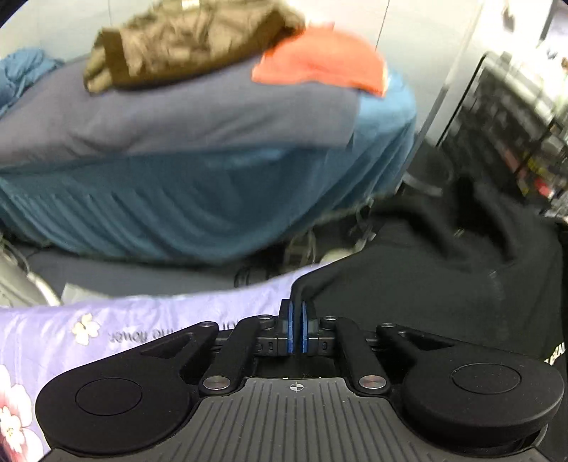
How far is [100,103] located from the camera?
1.517 feet

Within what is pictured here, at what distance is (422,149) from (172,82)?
33.38 inches

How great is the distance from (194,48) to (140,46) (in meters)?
0.16

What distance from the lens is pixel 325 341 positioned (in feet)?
0.33

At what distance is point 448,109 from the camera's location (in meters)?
0.98

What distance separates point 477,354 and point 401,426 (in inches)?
1.46

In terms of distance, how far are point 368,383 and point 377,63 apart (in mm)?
611

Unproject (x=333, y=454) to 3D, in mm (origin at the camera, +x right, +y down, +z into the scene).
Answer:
(9, 42, 40)

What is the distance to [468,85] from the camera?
812 millimetres

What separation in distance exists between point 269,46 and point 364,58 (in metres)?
0.21

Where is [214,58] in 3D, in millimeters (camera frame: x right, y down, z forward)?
(-161, -400, 463)

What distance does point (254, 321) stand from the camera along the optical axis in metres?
0.10

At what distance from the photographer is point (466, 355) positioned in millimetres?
63

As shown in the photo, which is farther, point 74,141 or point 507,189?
point 507,189

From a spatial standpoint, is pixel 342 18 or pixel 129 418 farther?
pixel 342 18

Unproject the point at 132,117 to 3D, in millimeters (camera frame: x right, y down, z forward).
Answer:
(-319, -254, 431)

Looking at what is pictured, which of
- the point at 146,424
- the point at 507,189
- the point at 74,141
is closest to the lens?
the point at 146,424

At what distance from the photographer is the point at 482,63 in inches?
26.83

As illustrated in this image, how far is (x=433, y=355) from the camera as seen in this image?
66 mm

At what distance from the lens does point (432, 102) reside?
102.0cm

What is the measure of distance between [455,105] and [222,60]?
1048 millimetres

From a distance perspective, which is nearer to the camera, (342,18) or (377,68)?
(377,68)

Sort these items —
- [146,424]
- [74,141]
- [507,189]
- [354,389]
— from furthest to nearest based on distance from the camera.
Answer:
[507,189] > [74,141] > [354,389] > [146,424]
